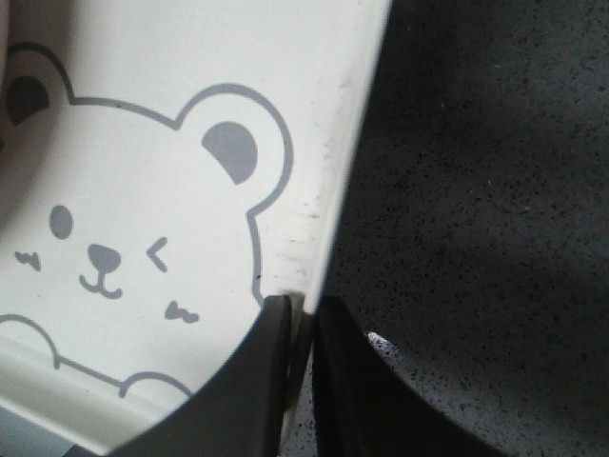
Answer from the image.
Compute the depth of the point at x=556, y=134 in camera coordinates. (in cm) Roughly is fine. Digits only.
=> 20
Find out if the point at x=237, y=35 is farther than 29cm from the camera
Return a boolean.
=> False
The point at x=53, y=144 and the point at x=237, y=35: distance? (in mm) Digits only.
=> 66
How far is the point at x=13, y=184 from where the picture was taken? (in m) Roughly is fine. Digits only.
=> 0.15
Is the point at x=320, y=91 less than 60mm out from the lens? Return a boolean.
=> False
